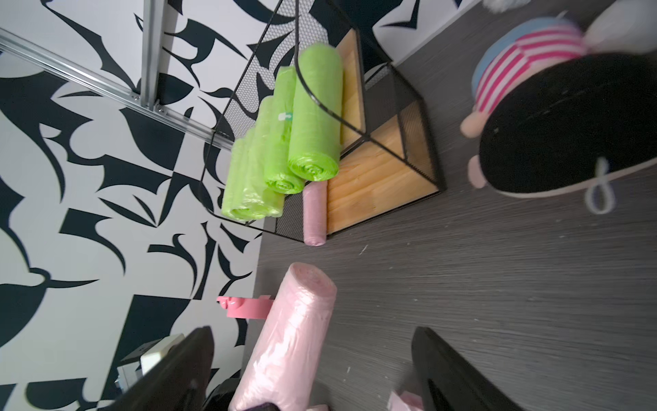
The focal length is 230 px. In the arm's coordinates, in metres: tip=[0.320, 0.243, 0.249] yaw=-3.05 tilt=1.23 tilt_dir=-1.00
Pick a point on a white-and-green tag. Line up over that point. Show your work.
White-and-green tag: at (285, 115)
Where the gripper would land: (513, 347)
Offset right in the picture ≈ -0.081 m
Offset up in the picture ≈ 0.214 m
Picture right, in the arm's axes = (cos(yaw), sin(yaw)) = (cos(-3.05), sin(-3.05)) = (-0.996, -0.091)
Picture up, in the arm's axes = (-sin(yaw), cos(yaw)) = (0.091, -0.996)
Move = offset right × picture right + offset up × picture up = -0.081 × (-0.996, -0.091) + 0.214 × (0.091, -0.996) = (0.100, -0.206) m
New position = tip + move = (0.320, 0.243) + (0.100, -0.206) = (0.420, 0.037) m
Distance to move = √(0.100² + (-0.206)²) = 0.229 m
Lined up to begin with (within 0.02 m)? 0.229 ≥ 0.02, so no
